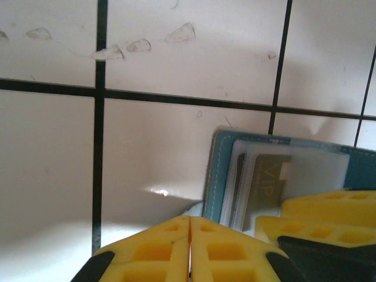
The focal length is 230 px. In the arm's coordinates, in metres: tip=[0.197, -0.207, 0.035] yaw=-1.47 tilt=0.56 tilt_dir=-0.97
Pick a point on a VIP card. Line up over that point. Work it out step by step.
VIP card: at (267, 185)
Spot straight below the gripper: (163, 200)
Offset right in the picture ≈ 0.060 m
Offset up in the picture ≈ 0.001 m
Picture right, in the arm's axes = (cos(yaw), sin(yaw)) = (cos(-1.47), sin(-1.47)) = (0.101, -0.995)
Picture up, in the arm's axes = (-sin(yaw), cos(yaw)) = (0.995, 0.101)
Move = offset right × picture right + offset up × picture up = 0.060 × (0.101, -0.995) + 0.001 × (0.995, 0.101) = (0.007, -0.060) m
Goal = tip + move = (0.197, -0.207) + (0.007, -0.060) = (0.204, -0.267) m
Length of the move = √(0.007² + (-0.060)²) = 0.060 m
Lined up already (within 0.02 m)? 0.060 ≥ 0.02, so no
